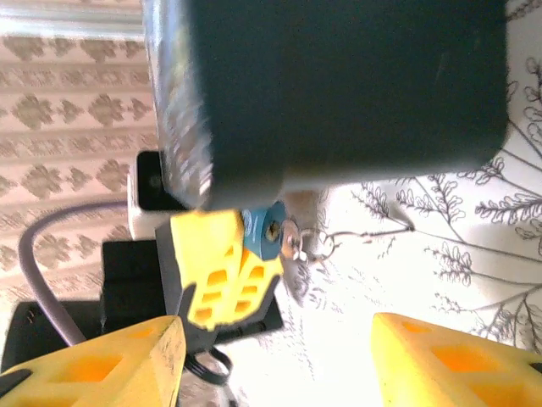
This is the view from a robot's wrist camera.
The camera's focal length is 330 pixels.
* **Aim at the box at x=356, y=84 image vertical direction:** up
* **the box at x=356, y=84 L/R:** right
